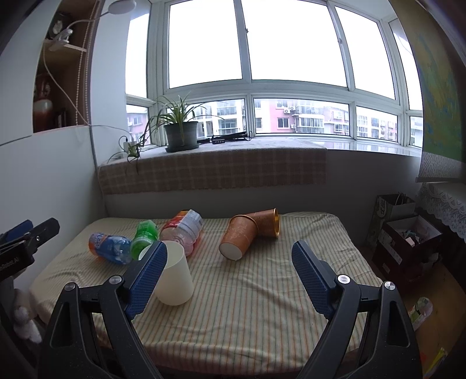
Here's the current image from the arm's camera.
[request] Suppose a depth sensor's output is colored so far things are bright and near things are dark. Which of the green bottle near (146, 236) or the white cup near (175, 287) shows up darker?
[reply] the white cup
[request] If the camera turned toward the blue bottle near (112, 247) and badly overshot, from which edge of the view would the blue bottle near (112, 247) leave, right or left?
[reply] right
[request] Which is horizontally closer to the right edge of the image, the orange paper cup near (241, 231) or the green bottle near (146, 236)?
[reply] the orange paper cup
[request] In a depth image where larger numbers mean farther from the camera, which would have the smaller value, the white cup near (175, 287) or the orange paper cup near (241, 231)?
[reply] the white cup
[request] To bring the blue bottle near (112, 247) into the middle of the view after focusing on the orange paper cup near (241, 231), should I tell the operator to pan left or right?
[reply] left
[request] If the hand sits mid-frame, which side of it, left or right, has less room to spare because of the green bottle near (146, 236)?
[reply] left
